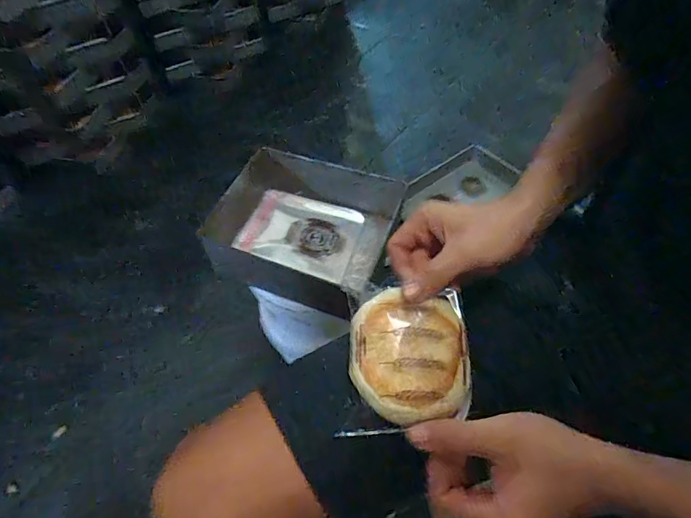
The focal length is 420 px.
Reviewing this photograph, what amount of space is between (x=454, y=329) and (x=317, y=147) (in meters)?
0.388

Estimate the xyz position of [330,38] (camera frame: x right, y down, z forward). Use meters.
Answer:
(-0.016, -0.234, 0.422)

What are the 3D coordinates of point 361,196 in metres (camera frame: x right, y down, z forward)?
(0.024, -0.105, 0.684)

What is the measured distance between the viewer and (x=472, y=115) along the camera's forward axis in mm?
600

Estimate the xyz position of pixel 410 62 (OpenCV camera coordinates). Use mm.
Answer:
(78, -243, 503)

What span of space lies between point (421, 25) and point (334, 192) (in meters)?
0.299

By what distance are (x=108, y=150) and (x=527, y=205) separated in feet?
1.468

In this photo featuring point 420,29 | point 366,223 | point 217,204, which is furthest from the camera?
point 366,223

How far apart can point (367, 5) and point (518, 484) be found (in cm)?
42.2

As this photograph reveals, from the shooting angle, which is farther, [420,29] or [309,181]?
[309,181]

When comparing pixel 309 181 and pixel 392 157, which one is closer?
pixel 392 157

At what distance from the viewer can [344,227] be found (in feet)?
2.276

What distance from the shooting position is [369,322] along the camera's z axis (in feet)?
1.123

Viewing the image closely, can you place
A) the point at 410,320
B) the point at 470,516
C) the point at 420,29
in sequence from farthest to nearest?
the point at 420,29
the point at 410,320
the point at 470,516

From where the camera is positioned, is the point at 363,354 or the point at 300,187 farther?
the point at 300,187

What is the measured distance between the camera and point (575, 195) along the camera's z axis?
1.281 feet

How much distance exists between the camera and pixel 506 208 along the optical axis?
0.362 meters

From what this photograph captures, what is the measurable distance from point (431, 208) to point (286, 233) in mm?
355

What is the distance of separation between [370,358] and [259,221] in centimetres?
43.4

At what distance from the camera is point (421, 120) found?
0.589 m

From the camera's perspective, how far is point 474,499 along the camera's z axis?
0.968ft

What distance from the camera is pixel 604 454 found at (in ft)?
1.018

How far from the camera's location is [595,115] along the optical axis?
1.197ft
